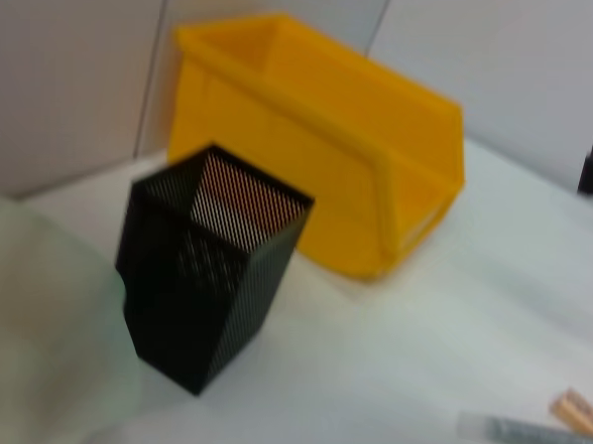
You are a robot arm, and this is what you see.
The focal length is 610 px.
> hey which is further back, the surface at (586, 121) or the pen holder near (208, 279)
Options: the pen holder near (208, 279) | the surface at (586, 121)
the surface at (586, 121)
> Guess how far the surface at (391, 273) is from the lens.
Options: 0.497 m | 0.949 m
0.497 m
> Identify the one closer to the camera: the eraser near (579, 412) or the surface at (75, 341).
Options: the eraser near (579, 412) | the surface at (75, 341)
the surface at (75, 341)
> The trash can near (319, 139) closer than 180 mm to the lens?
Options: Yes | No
No
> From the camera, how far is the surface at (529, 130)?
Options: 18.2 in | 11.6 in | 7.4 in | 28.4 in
28.4 in
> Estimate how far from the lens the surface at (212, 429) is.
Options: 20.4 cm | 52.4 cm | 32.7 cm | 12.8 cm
32.7 cm
